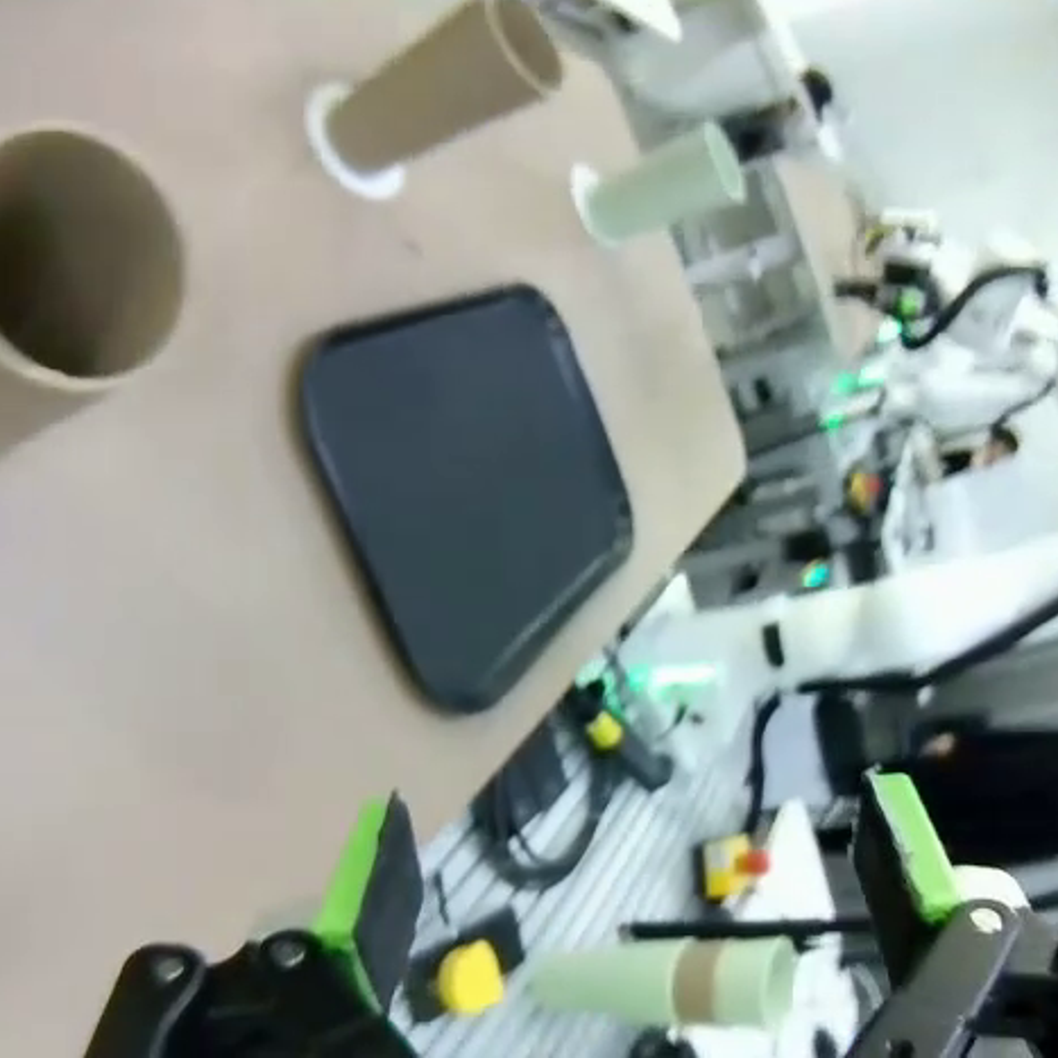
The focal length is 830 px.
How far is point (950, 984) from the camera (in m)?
0.08
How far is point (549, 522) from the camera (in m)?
0.67
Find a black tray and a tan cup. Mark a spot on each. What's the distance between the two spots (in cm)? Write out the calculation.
Black tray: pixel (451, 422), depth ≈ 58.4 cm
Tan cup: pixel (488, 62), depth ≈ 44.8 cm
Difference in the image plane ≈ 21.1 cm
Depth difference = 58.4 - 44.8 = 13.6 cm
Straight-line distance = √(difference in the image plane² + depth difference²) = √(21.1² + 13.6²) = 25.1 cm
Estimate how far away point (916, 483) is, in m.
2.74
